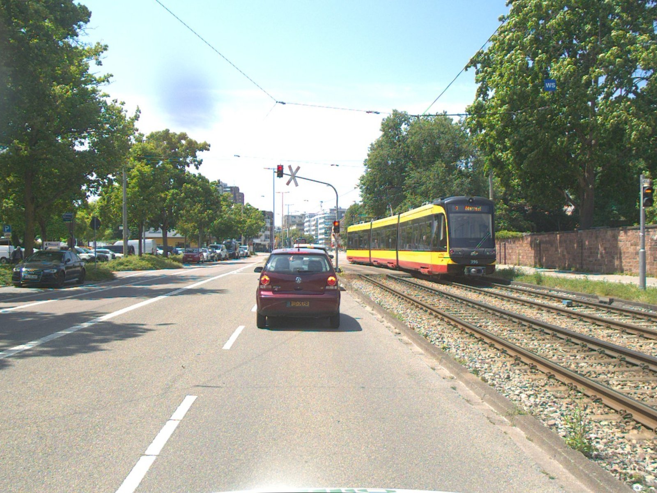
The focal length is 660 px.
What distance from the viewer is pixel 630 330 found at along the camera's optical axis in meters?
12.7

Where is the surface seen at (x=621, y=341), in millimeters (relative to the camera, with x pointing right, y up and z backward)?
(4995, -1535, -11458)

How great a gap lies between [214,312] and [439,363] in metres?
7.68

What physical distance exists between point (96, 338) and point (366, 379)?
5.30 meters

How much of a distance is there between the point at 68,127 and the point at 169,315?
2029cm

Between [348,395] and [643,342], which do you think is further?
[643,342]

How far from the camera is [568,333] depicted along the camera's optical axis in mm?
11915

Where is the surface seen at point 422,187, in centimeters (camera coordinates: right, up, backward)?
(1117, 667, -7904)

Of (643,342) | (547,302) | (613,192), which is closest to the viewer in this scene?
(643,342)

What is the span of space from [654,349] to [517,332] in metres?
2.77

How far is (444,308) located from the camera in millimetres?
17612

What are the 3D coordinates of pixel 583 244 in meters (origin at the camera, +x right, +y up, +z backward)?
(13.10, 0.09, -34.46)

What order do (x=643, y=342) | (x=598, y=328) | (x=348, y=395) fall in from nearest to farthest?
(x=348, y=395), (x=643, y=342), (x=598, y=328)

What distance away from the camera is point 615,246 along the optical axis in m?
31.1

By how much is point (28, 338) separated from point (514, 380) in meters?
7.59

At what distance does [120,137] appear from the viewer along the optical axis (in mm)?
32859

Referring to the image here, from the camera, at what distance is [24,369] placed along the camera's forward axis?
26.6ft

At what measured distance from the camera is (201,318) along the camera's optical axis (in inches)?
555

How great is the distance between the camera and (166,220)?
207 feet

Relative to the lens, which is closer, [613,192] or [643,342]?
[643,342]

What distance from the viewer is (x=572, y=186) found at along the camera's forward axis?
37.5 metres

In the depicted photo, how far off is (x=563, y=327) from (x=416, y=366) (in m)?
5.85
